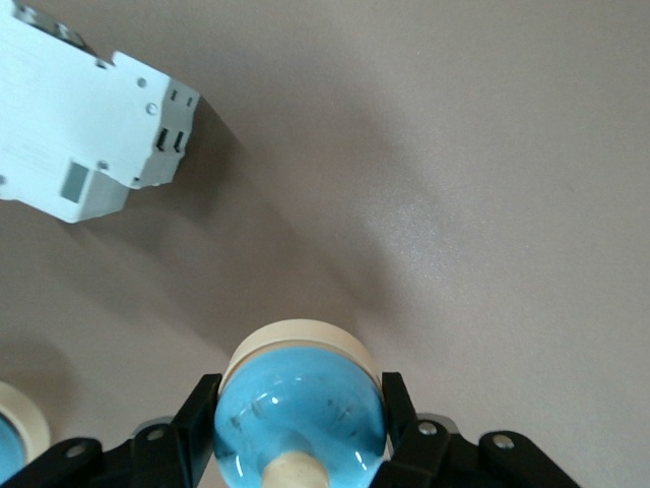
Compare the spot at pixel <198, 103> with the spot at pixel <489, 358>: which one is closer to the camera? The spot at pixel <198, 103>.
